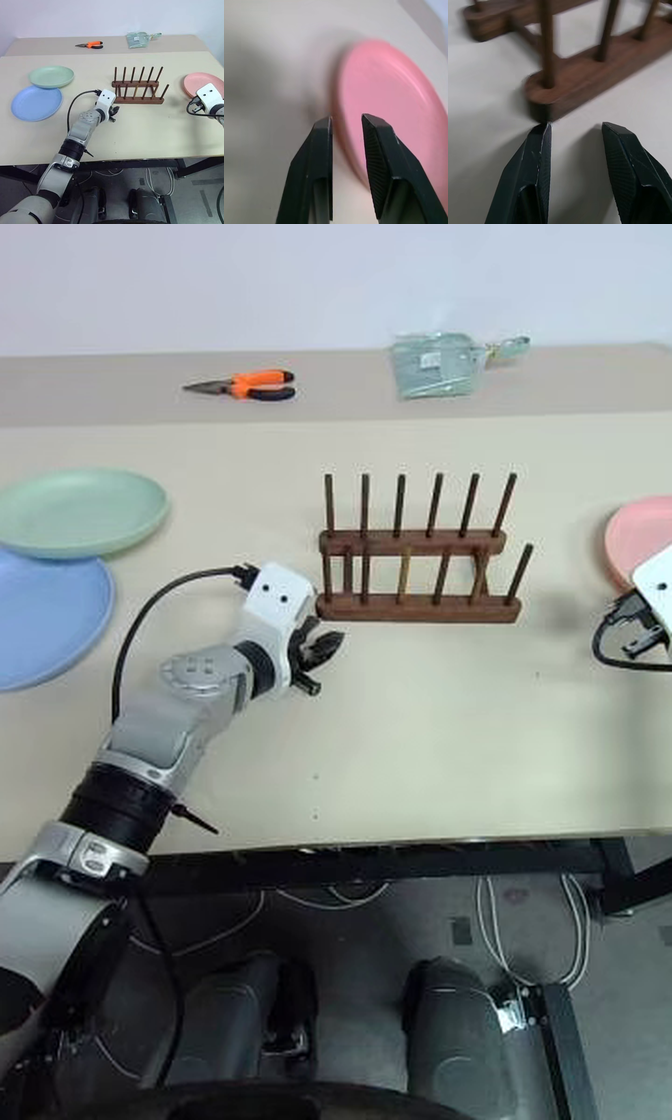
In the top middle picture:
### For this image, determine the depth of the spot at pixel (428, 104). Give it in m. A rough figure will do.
0.28 m

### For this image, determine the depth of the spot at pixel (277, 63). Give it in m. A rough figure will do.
0.15 m

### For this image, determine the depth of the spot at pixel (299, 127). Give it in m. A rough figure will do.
0.14 m

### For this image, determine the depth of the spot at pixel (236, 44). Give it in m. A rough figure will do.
0.13 m

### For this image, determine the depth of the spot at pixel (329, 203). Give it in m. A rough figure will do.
0.07 m

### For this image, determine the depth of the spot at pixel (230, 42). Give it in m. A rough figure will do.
0.13 m

